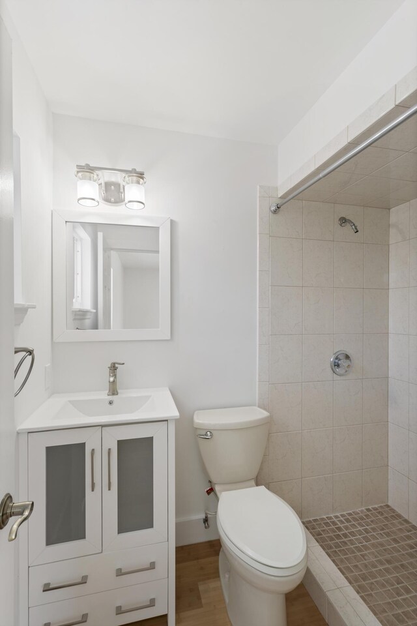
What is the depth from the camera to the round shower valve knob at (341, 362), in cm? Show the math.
Opposite edges: (341, 350), (341, 376)
Physical size across the view ≈ 17.0 cm
Apparent size = 376 - 350 = 26 px
Focal length ≈ 310 px
Distance = focal length × physical size / apparent size = 310 × 17.0 / 26 = 202.7 cm
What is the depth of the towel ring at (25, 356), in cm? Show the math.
Opposite edges: (16, 347), (15, 397)
Physical size across the view ≈ 17.4 cm
Apparent size = √((16 - 15)² + (397 - 347)²) = 50 px
Distance = focal length × physical size / apparent size = 310 × 17.4 / 50 = 107.9 cm
